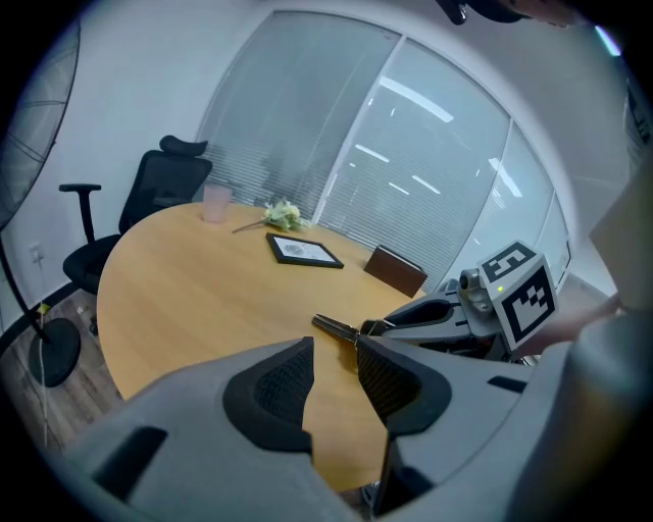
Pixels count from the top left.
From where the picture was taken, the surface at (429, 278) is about 1.054 m away.
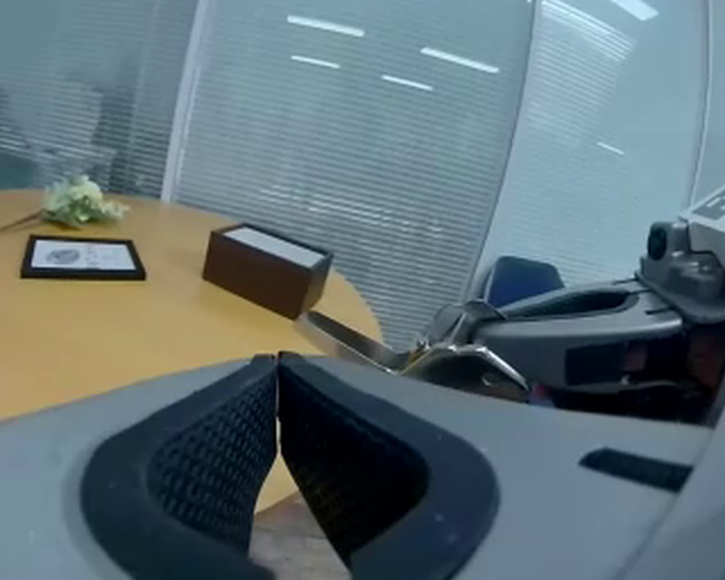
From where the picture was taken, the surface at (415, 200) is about 1.077 m away.
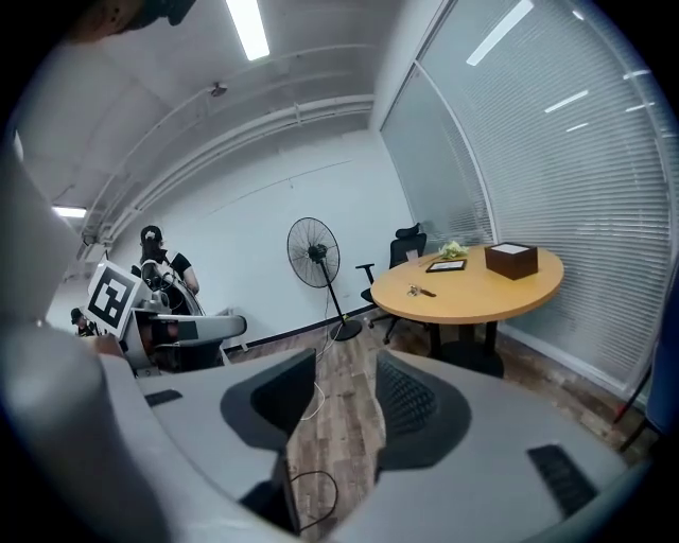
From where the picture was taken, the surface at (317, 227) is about 1.672 m away.
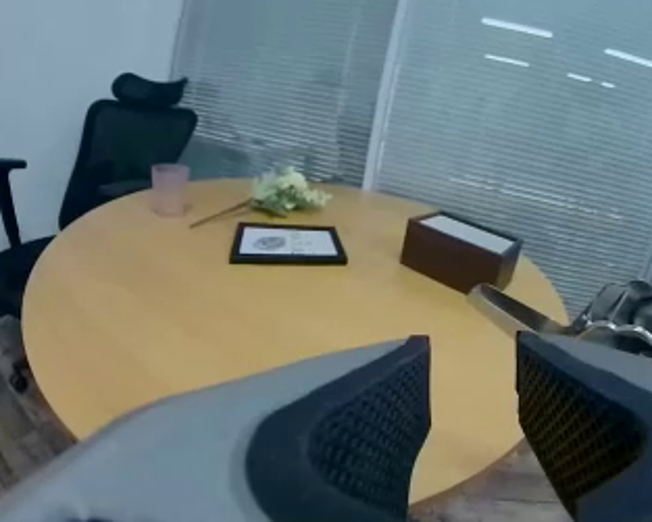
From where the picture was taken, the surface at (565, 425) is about 0.062 m away.
